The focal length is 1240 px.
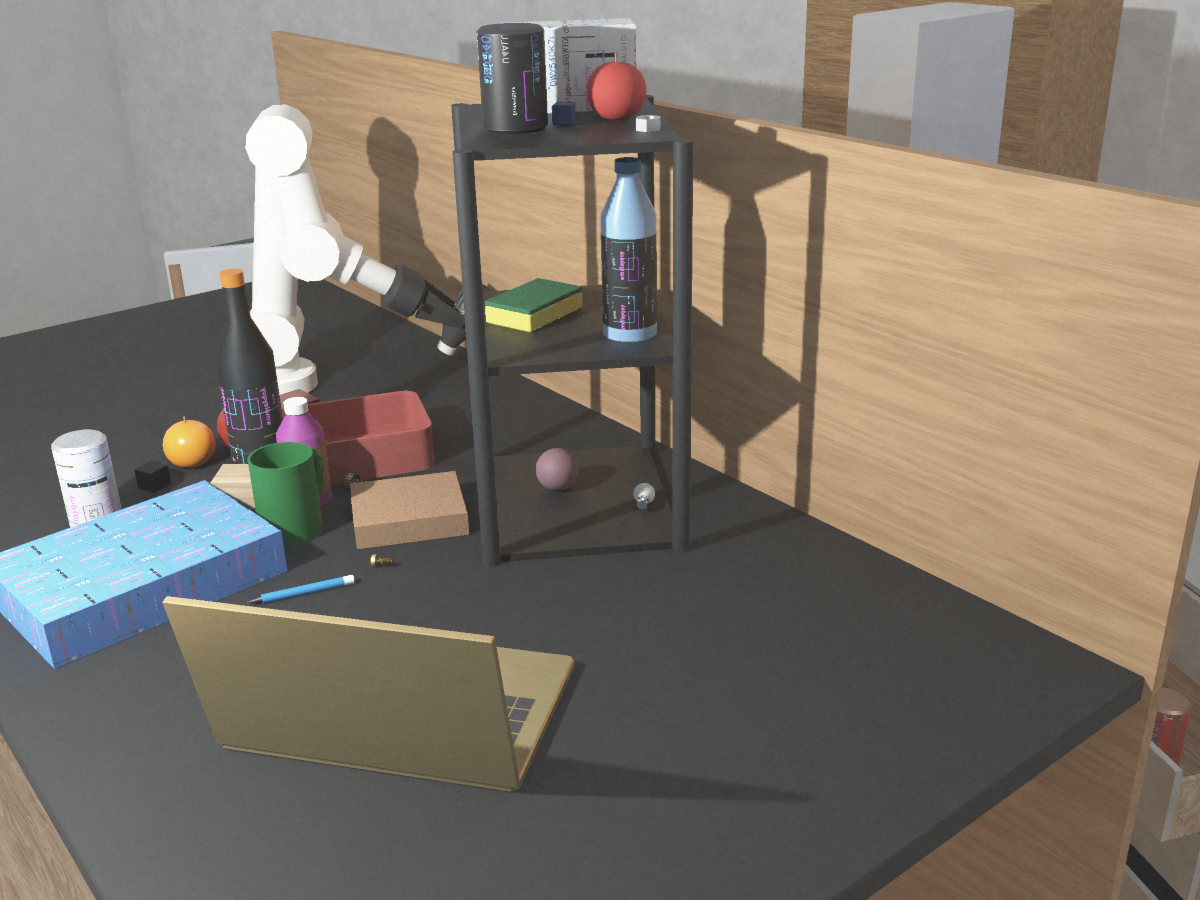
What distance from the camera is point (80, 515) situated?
159.4 cm

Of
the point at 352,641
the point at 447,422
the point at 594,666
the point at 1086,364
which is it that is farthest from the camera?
the point at 447,422

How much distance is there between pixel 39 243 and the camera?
179.53 inches

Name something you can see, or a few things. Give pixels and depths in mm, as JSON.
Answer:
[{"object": "box", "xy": [134, 570], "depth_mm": 1408}]

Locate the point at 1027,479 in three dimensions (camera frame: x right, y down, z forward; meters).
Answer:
(0.455, 0.031, 1.322)

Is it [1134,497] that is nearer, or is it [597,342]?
[1134,497]

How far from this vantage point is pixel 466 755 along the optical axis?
112.4 cm

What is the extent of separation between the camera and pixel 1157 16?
293.7 cm

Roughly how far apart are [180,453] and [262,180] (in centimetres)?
43.9

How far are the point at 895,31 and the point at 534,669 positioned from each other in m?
1.50

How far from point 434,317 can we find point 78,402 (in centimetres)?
59.6

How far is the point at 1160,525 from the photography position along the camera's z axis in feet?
3.98

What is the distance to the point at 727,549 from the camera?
5.032ft

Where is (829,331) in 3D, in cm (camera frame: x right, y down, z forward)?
(27.5, -14.2, 148.8)

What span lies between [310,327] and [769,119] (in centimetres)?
172.1

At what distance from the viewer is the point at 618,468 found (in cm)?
172.1

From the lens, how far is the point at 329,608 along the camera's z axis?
143.4 centimetres

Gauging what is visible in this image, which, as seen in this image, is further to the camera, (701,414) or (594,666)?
(701,414)
